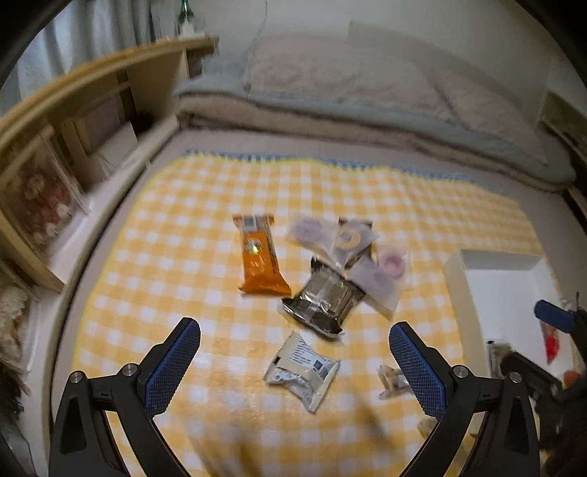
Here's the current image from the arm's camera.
Find the real distance, not the image one, between point (247,421) and point (349,224). Measure in cm. A rough figure will do.
33
Check if point (155,168) is closer to camera than point (247,421).
no
I'd like to know the distance between point (269,124) and point (430,294). Measure in cm. A rough figure will do.
59
Taking depth into account, what's the distance between point (155,168) and point (330,337)? Measure in cm. A rough figure will do.
55
At what distance from the camera does point (430,294) appear? Measure in cm. A rough figure will do.
33
Which of these two is further from the camera: point (349,224), point (406,172)?
point (406,172)
Give me the range from the camera to point (330,337). Measure in cm. A rough figure will do.
27
